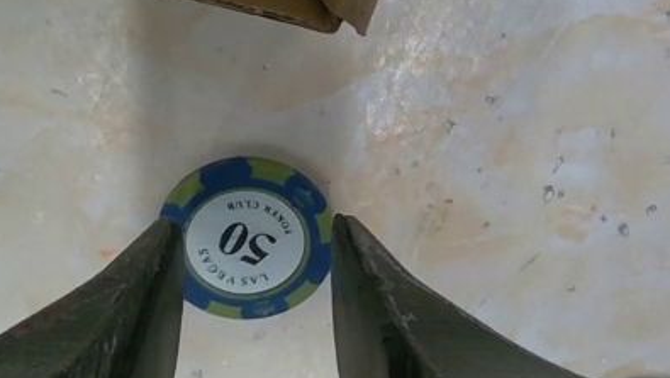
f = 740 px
<question>Find the distance between pixel [216, 305] and the camera. No need to be exact.</question>
<answer>7 inches.</answer>
<question>Give me the depth of pixel [33, 326]. No need to be exact.</question>
<answer>3 inches.</answer>
<question>Tell me how far it is between pixel [180, 73] and pixel [33, 326]. No need to be exact.</question>
<answer>3 inches.</answer>
<question>What's the distance between pixel [377, 144] and pixel [121, 195]? No need to be exact.</question>
<answer>2 inches.</answer>
